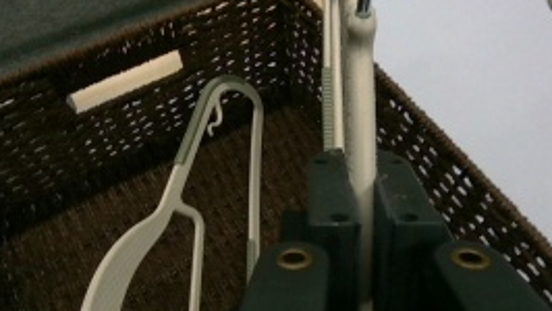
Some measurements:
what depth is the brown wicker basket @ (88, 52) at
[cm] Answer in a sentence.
Judging by eye, the brown wicker basket @ (88, 52) is 28.2 cm from the camera.
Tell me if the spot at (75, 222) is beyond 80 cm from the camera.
No.
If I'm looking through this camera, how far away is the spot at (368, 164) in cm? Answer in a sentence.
The spot at (368, 164) has a depth from the camera of 9.4 cm.
